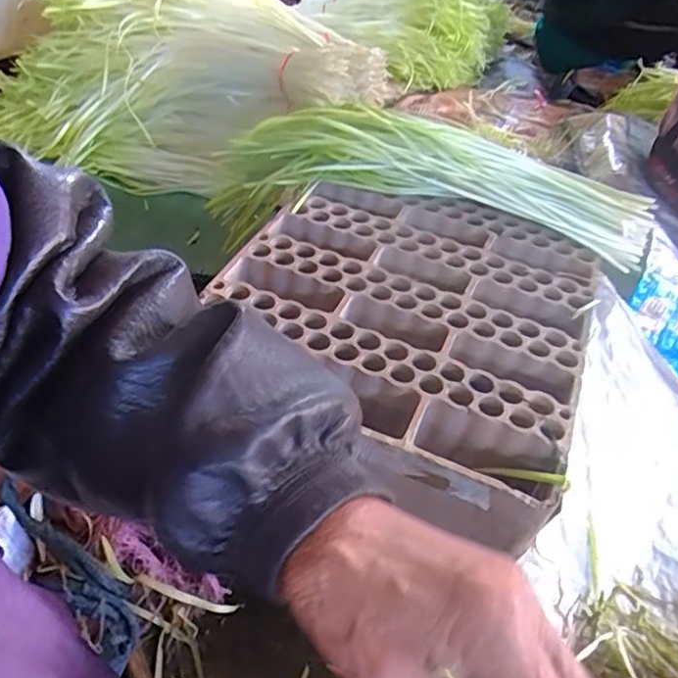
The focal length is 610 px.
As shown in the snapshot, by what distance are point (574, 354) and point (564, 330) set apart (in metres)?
0.031

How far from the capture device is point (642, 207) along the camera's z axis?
27.14 inches

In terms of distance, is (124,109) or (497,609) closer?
(497,609)

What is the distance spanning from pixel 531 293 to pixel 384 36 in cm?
142.5

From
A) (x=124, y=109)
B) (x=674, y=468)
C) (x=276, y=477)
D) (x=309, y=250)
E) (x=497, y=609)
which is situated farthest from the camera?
(x=124, y=109)

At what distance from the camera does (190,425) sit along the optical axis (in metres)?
0.216

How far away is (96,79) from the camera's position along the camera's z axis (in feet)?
3.195

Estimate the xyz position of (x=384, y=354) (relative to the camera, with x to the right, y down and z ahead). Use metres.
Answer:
(0.038, 0.013, 0.506)

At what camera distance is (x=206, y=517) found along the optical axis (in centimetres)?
21.7

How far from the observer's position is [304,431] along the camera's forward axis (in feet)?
0.745

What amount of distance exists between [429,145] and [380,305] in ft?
0.708

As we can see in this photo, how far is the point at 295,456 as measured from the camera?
0.743 feet

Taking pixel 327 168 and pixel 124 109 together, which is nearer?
pixel 327 168

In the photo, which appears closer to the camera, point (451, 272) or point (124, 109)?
point (451, 272)

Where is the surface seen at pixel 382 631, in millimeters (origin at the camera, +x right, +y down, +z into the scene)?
(14, 93, 192)

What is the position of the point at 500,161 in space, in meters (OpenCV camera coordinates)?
(0.175, -0.194, 0.665)

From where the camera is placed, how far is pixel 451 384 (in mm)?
488

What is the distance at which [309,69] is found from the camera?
904 millimetres

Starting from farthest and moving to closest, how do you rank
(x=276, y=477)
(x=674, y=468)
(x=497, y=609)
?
(x=674, y=468), (x=276, y=477), (x=497, y=609)

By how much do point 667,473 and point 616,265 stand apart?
0.868 ft

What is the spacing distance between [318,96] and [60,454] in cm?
76.8

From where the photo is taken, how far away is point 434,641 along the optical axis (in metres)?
0.189

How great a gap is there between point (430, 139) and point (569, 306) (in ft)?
0.770
